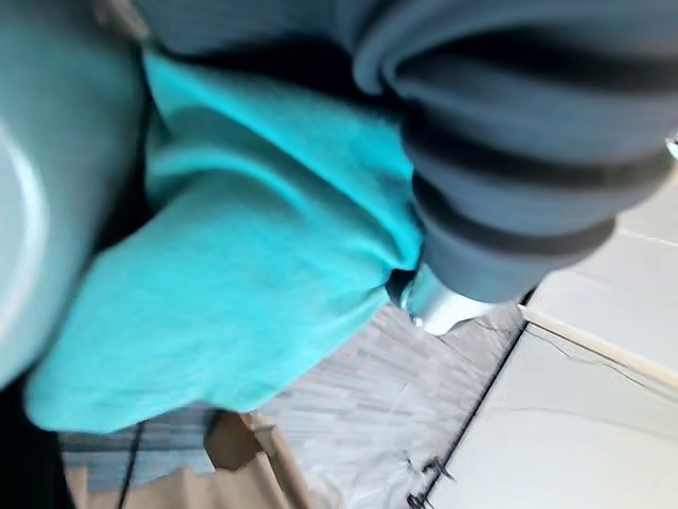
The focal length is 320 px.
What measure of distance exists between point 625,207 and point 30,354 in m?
0.186

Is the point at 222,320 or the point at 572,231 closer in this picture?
the point at 572,231

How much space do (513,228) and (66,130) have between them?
0.404 feet

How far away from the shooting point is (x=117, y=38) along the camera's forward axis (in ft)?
0.338

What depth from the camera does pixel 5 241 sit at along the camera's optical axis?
8.3 cm

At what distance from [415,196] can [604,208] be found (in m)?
0.041

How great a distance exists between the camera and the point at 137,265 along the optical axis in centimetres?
10.0

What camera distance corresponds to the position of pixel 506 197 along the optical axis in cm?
6.9

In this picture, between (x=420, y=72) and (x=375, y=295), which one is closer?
(x=420, y=72)

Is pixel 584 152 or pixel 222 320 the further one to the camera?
pixel 222 320

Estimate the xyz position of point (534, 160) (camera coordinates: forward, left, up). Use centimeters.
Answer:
(6.5, -3.8, 2.1)

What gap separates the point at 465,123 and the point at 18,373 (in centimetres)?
17.5

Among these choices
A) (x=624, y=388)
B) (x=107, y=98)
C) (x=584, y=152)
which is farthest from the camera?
(x=624, y=388)

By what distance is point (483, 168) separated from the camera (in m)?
0.067

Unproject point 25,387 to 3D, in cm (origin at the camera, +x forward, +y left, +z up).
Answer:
(13.3, 13.5, -5.1)

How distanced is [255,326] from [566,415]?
7.042ft

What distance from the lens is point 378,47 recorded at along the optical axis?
0.063 metres

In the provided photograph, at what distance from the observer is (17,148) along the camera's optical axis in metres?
0.080

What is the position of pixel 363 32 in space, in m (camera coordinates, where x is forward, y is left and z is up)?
(0.063, -0.003, 0.045)

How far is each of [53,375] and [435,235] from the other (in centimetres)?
15.5

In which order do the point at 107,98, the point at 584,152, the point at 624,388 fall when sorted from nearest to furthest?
the point at 584,152
the point at 107,98
the point at 624,388

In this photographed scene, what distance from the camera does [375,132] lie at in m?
0.084

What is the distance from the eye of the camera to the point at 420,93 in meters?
0.067
